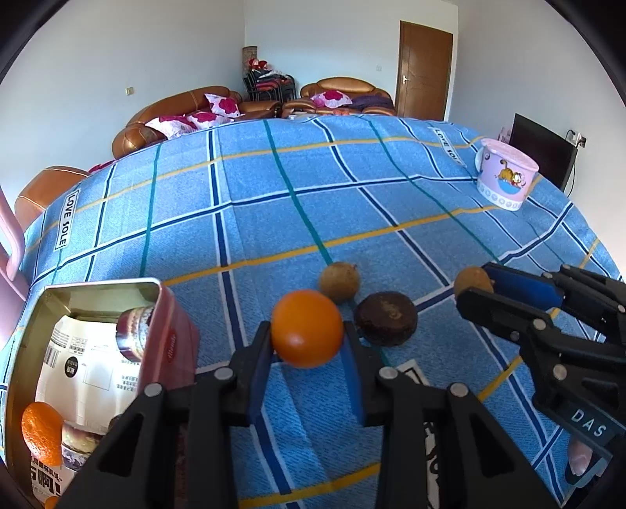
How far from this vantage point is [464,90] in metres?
2.279

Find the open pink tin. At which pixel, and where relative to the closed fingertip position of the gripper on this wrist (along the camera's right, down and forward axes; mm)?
[102, 285], offset (-126, -24, -22)

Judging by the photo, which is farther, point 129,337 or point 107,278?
point 107,278

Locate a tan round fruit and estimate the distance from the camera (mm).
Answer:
(339, 281), 144 mm

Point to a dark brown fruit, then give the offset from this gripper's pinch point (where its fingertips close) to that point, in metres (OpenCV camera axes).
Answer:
(385,319), offset (0.044, -0.007, -0.008)

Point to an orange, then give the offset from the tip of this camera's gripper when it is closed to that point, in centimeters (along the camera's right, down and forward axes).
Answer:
(307, 328), offset (0.1, -0.9, -3.0)

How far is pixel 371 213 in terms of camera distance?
221 millimetres

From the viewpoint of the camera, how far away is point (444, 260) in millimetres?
178

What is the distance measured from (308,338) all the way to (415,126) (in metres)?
0.400

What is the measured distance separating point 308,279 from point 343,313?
0.036 meters

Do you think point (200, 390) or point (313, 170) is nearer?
point (200, 390)

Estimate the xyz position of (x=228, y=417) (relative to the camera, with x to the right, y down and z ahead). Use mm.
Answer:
(-26, 49, 65)

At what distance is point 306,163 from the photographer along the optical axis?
26.6 centimetres

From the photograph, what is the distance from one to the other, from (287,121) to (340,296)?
0.271m

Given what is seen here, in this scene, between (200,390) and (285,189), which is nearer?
(200,390)

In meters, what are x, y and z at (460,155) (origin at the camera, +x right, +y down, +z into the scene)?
(0.279, -0.203, 0.331)

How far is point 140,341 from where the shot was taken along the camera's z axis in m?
0.100

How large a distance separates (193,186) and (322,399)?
0.239 m

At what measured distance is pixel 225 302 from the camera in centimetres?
15.4

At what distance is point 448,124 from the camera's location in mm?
370

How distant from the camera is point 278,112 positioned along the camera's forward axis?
9.004ft
